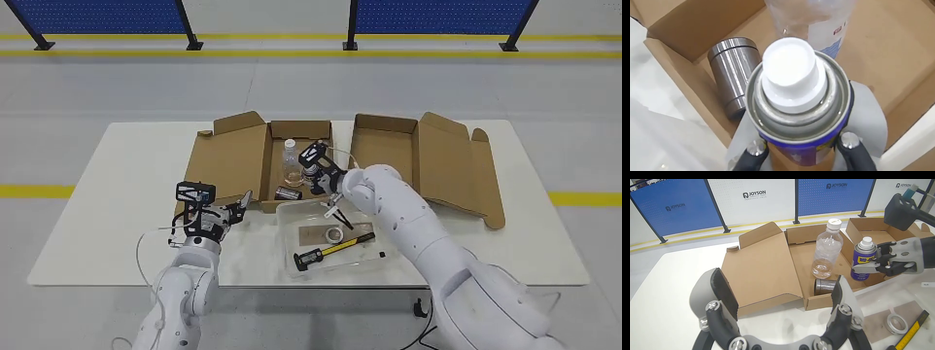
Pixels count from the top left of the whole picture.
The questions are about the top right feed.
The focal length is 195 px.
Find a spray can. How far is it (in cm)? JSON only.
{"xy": [797, 108], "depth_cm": 6.9}
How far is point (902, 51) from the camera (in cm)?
23.3
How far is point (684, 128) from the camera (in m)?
0.218
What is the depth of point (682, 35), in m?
0.196
